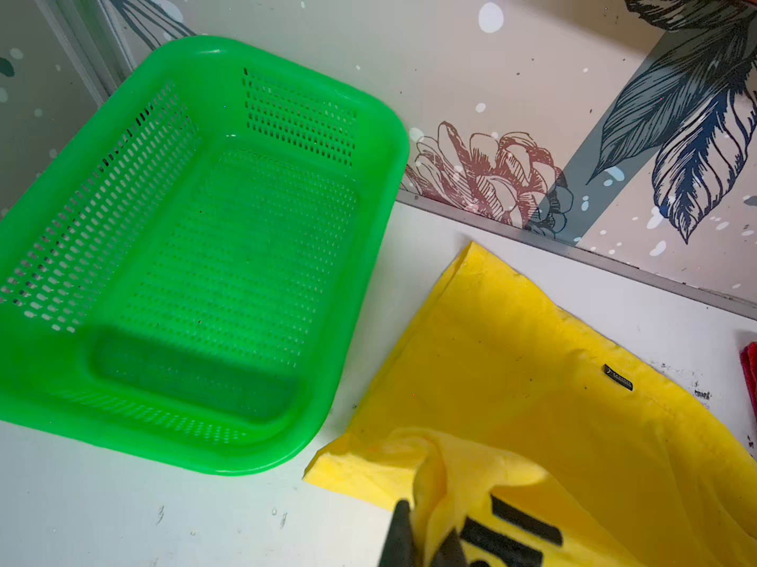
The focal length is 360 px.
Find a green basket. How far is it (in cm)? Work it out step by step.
Pixel: (142, 323)
Opposite edges: (103, 446), (229, 40)
Size in pixels = √((229 - 103)² + (446 - 40)²) = 425 px
Real size ≈ 38.0 cm
Distance from the camera = focal length · real size / size in pixels = 360 · 38.0 / 425 = 32.2 cm
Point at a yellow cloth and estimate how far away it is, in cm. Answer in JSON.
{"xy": [584, 438], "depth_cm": 40.9}
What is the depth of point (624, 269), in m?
0.557
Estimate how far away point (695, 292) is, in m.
0.576
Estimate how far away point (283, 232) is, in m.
0.416
